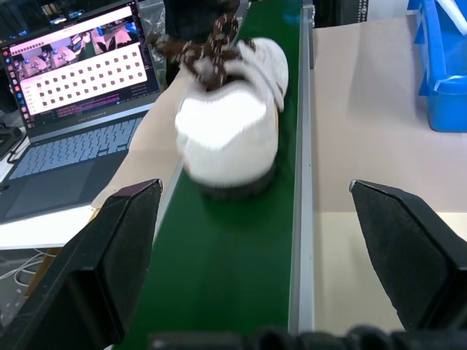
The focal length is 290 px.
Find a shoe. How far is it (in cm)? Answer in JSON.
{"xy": [232, 98], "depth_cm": 14.8}
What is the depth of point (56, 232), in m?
0.403
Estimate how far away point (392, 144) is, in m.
0.266
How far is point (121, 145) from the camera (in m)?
0.492
